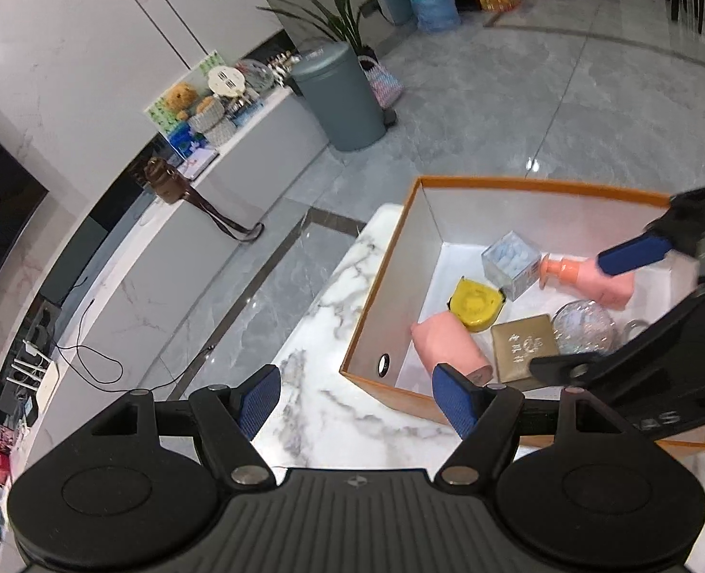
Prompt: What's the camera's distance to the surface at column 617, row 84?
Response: 0.959 m

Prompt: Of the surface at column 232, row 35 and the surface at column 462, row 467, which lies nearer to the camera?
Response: The surface at column 462, row 467

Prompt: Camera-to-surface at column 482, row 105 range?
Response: 1.188 m

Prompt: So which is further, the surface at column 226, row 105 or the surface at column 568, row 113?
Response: The surface at column 226, row 105

